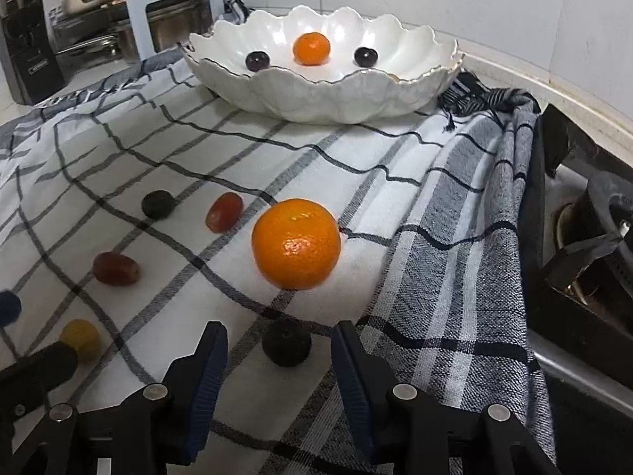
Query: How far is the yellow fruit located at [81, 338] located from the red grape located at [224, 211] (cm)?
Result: I'd say 10.9 centimetres.
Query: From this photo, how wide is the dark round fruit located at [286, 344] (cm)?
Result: I'd put it at 2.2 centimetres.
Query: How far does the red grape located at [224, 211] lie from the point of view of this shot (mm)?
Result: Approximately 194 millimetres.
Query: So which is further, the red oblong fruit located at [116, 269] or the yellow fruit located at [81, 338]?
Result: The red oblong fruit is the more distant one.
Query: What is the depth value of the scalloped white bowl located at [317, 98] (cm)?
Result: That's 21.5 centimetres.
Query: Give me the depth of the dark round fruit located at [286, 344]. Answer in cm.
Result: About 13.7 centimetres.
